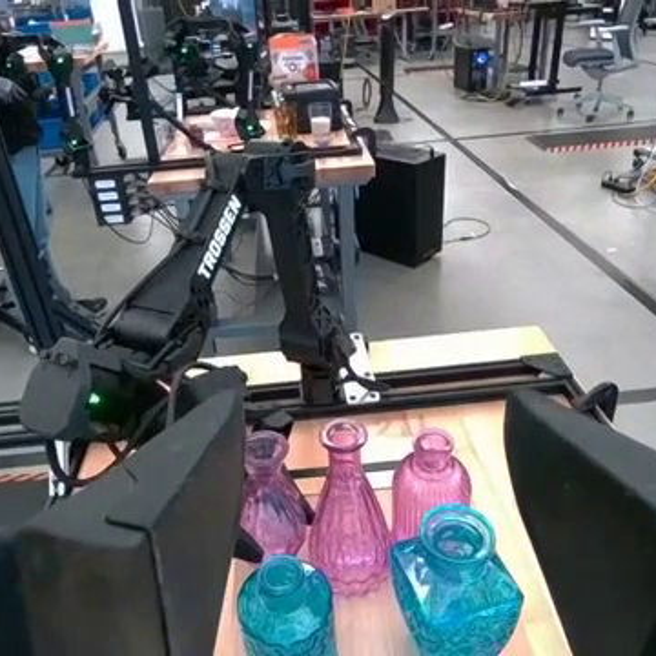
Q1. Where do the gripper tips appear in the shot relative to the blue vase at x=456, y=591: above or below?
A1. The gripper tips appear above the blue vase at x=456, y=591 in the shot.

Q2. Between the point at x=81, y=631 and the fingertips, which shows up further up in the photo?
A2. The fingertips are further up in the photo.

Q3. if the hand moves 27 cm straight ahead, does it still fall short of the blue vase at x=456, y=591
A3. no

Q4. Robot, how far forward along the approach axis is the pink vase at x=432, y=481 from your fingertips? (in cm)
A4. 28.8 cm in the pointing direction.

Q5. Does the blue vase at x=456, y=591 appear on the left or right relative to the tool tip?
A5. Right, judging by the image.

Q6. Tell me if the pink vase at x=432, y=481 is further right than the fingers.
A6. yes

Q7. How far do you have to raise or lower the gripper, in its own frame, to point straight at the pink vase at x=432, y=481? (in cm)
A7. Go 21.7 cm down.

